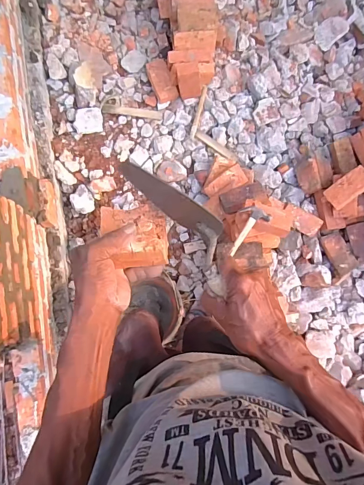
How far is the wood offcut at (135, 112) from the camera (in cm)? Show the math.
Opposite edges: (101, 108), (162, 115)
True size ~ 24.5 cm
Apparent size = sqrt((162 - 101)**2 + (115 - 108)**2) = 61 px
Focal length ~ 340 px
Depth = focal length * true size / apparent size = 340 * 24.5 / 61 = 136.6 cm
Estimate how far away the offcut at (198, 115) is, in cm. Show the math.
Opposite edges: (206, 86), (191, 138)
True size ~ 21.8 cm
Apparent size = sqrt((206 - 191)**2 + (138 - 86)**2) = 54 px
Depth = focal length * true size / apparent size = 340 * 21.8 / 54 = 137.3 cm
